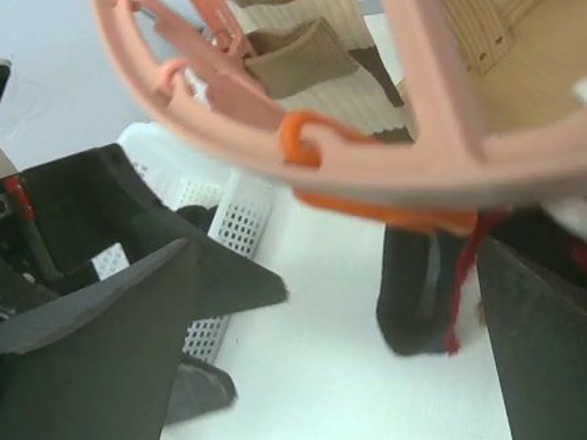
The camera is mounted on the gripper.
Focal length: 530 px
The sock at (302,64) lies roughly 5.0 inches from the fingertips.
